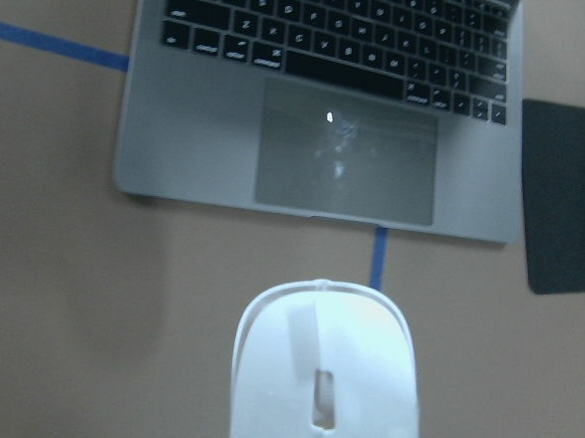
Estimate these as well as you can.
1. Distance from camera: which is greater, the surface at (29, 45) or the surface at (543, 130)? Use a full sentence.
Of the surface at (29, 45) and the surface at (543, 130), the camera is farther from the surface at (543, 130).
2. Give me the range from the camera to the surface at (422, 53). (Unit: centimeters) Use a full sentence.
The distance between the lens and the surface at (422, 53) is 35.4 centimetres.
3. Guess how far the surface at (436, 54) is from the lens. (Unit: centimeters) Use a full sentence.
Looking through the camera, the surface at (436, 54) is about 35.9 centimetres away.
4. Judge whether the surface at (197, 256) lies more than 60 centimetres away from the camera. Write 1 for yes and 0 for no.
0
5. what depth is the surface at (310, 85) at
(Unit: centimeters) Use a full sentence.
The camera is separated from the surface at (310, 85) by 31.8 centimetres.
